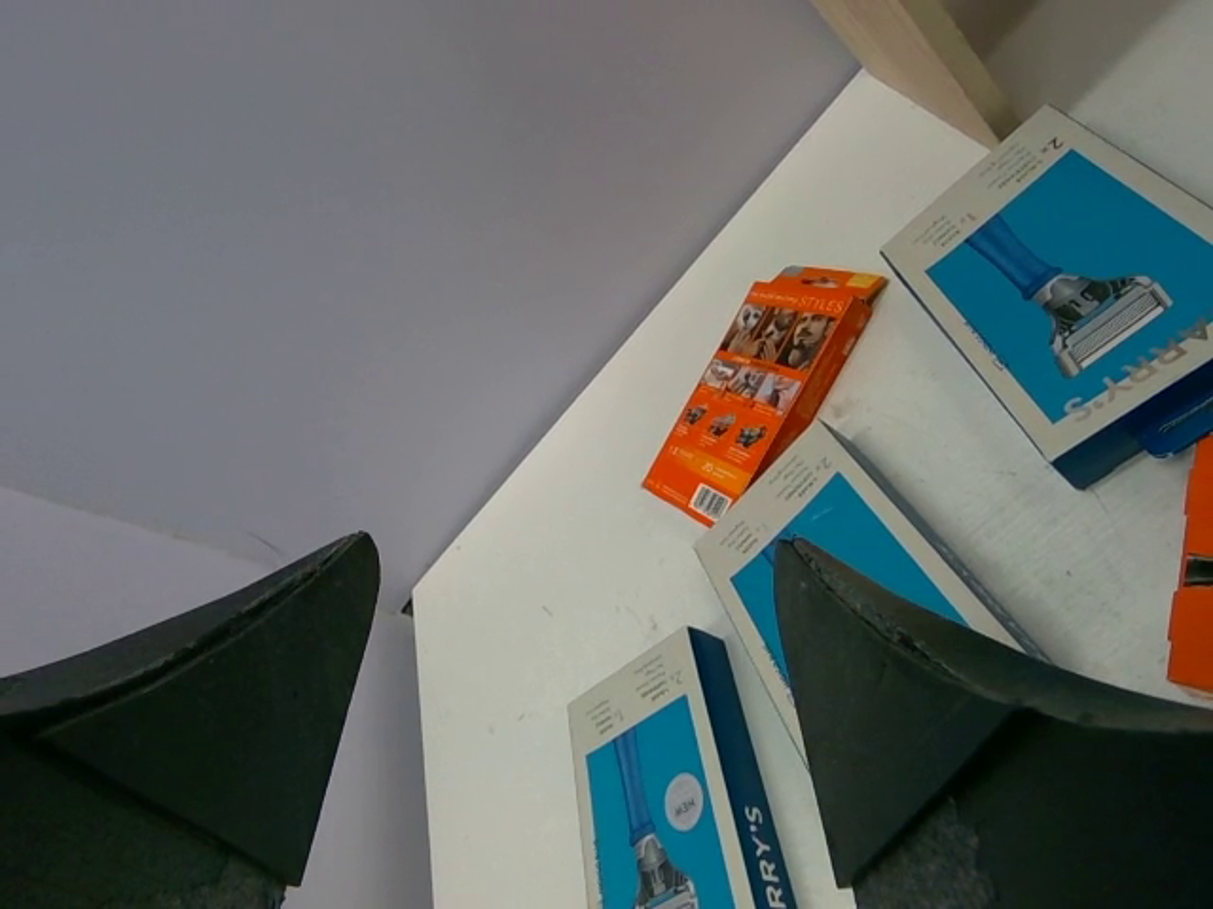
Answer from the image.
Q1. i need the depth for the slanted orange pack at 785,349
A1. About 49.2 centimetres

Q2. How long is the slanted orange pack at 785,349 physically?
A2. About 19.5 centimetres

